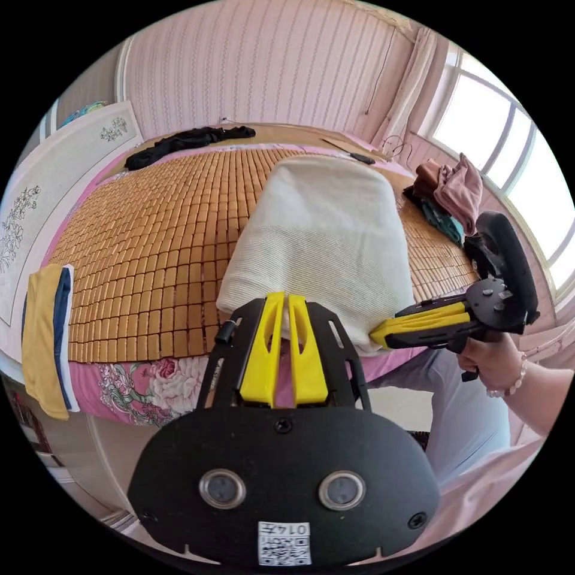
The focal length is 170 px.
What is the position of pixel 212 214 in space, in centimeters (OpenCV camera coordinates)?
(-21.7, -22.5, 42.2)

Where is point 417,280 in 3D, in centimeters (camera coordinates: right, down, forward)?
(37.4, -3.7, 40.9)

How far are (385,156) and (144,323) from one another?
82.30 inches

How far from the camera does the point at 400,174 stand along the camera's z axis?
3.334 ft

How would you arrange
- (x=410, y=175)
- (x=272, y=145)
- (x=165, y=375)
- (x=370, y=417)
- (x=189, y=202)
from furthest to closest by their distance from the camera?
(x=410, y=175) > (x=272, y=145) > (x=189, y=202) > (x=165, y=375) > (x=370, y=417)

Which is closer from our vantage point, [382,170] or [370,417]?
[370,417]

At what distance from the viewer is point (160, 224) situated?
1.252 feet

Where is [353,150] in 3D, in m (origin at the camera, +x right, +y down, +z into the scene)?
(0.553, -1.219, 1.073)

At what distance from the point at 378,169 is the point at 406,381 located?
51.07 inches

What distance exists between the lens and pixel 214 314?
292 mm

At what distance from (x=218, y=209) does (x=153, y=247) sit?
0.213 meters

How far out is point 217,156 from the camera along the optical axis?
65.3 cm

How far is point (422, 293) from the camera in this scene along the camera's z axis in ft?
1.279

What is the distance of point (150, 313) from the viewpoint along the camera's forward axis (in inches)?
10.48

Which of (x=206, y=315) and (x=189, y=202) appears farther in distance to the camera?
(x=189, y=202)

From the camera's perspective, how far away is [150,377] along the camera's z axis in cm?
22.1

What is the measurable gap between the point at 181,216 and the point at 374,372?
0.634 m

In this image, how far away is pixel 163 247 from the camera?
33.9cm

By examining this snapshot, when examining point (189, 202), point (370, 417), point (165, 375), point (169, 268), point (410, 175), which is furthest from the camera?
point (410, 175)

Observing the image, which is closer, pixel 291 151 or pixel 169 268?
pixel 169 268

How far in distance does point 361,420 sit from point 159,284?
39.9 centimetres

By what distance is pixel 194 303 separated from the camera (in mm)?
293

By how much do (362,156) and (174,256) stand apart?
4.664 ft
